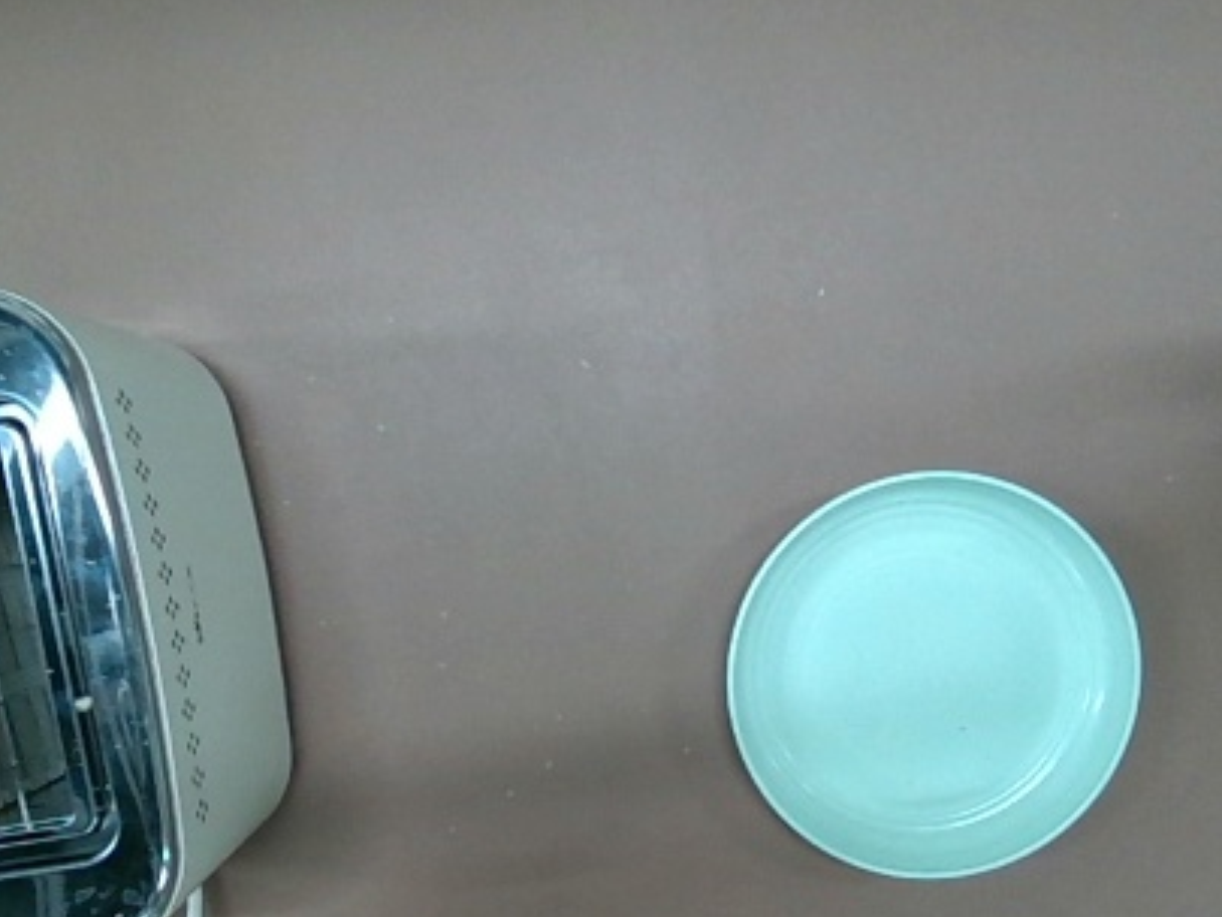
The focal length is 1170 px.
The side of the image the toaster must move toward to reach the blue plate located at <936, 644> is the right.
The way the toaster must go, vertically in the frame, to land at the blue plate located at <936, 644> is down.
